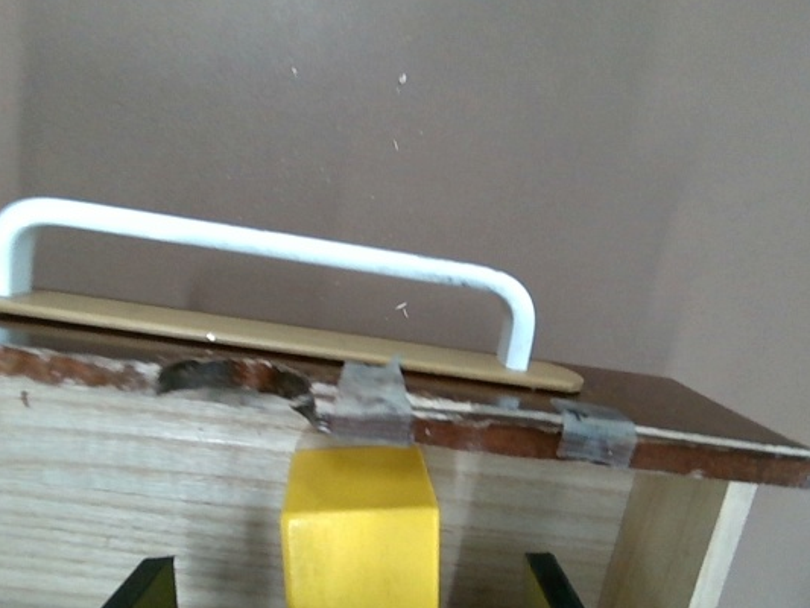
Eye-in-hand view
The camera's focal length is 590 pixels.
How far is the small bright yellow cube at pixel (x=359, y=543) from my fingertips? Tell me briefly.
0.016m from the fingertips.

